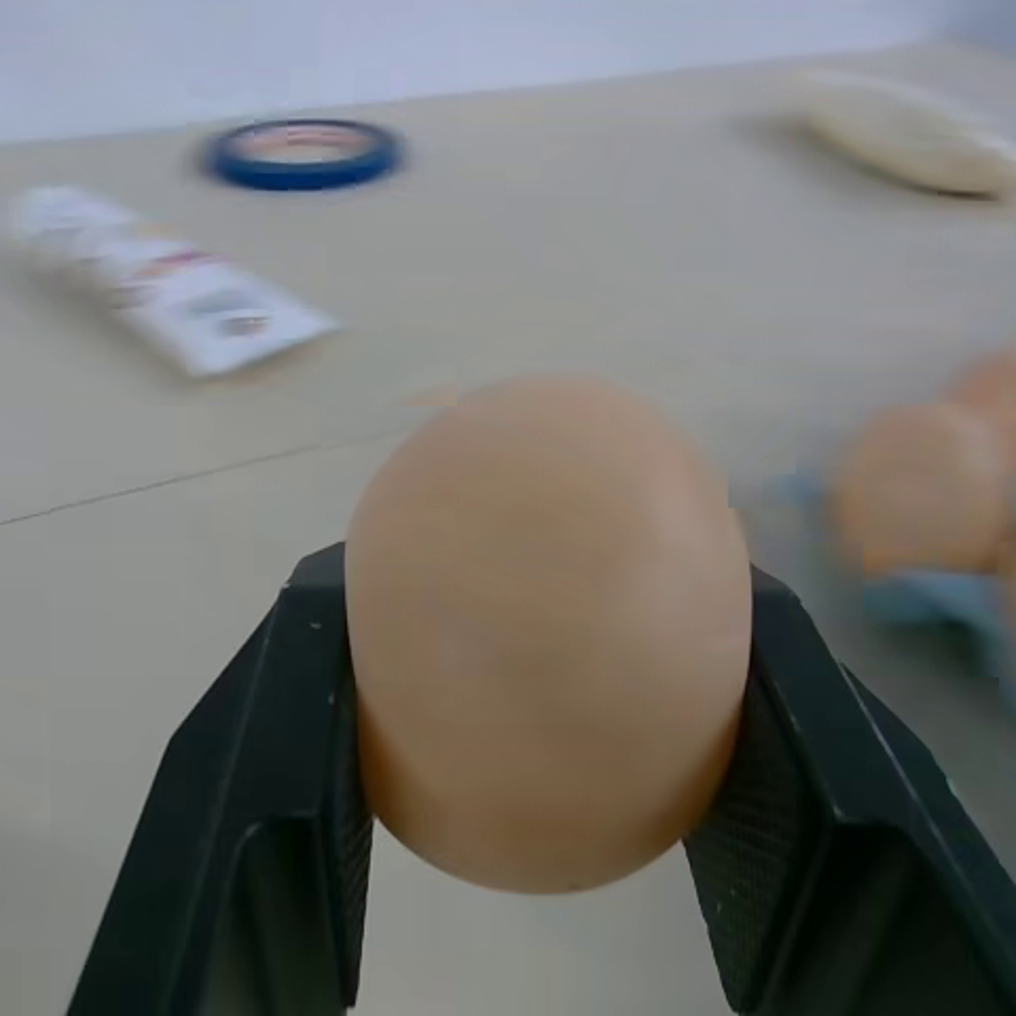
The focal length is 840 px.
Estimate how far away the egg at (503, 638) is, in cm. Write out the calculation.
True size ~ 3.2 cm
Edges: (353, 652), (749, 616)
Apparent size = sqrt((749 - 353)**2 + (652 - 616)**2) = 398 px
Distance from the camera = focal length * true size / apparent size = 840 * 3.2 / 398 = 6.8 cm
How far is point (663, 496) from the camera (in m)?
0.066
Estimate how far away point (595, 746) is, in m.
0.062
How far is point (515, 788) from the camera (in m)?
0.063
